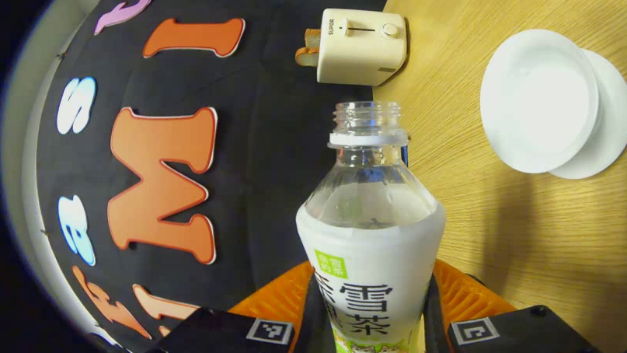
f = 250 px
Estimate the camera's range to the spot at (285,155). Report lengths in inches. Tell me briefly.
Looking through the camera, the spot at (285,155) is about 23 inches away.
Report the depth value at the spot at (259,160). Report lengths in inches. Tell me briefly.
From where the picture was taken, the spot at (259,160) is about 23 inches away.
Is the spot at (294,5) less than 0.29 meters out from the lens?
No
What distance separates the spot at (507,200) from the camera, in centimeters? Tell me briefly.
Looking through the camera, the spot at (507,200) is about 13 centimeters away.
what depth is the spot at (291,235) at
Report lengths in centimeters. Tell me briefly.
The spot at (291,235) lies at roughly 57 centimeters from the camera.
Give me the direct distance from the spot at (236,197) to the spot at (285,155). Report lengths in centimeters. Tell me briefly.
distance from the spot at (236,197) to the spot at (285,155) is roughly 16 centimeters
